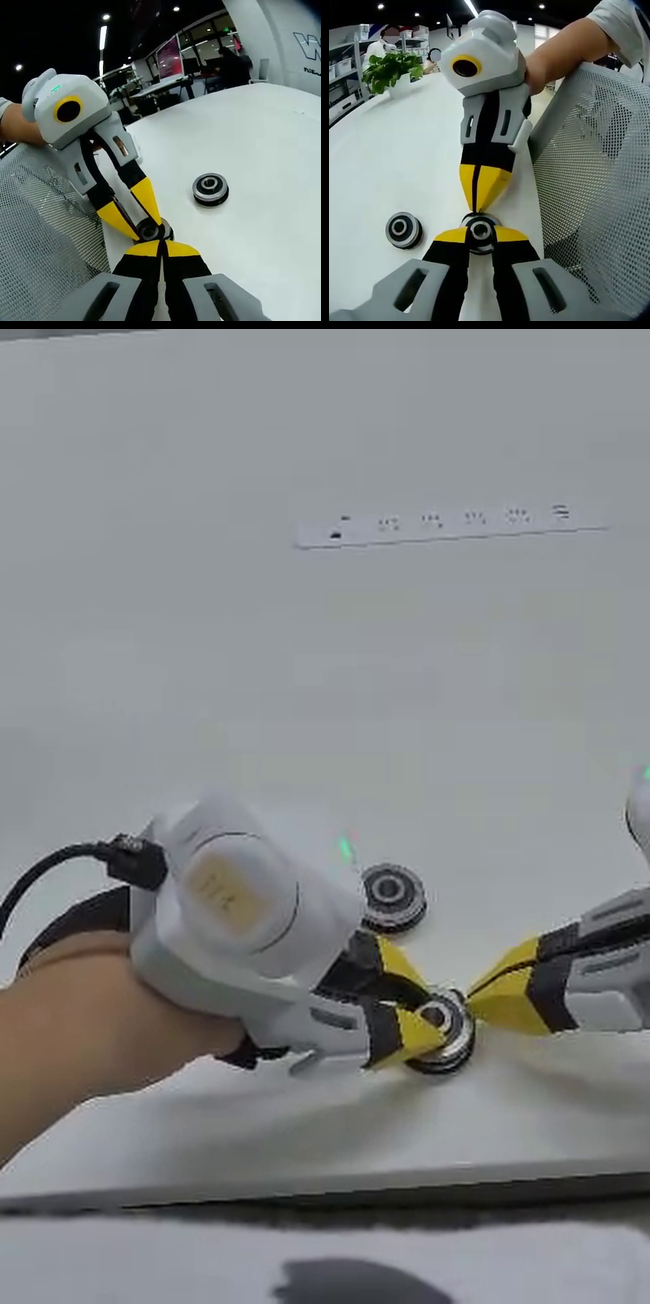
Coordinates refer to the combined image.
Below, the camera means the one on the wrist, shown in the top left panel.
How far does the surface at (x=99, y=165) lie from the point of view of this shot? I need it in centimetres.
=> ~34.5 cm
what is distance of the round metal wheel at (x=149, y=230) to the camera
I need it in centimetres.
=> ~13.1 cm
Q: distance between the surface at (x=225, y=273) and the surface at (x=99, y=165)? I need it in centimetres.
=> ~35.0 cm
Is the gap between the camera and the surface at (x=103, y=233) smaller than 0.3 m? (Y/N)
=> Y
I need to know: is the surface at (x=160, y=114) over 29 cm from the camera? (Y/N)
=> Y
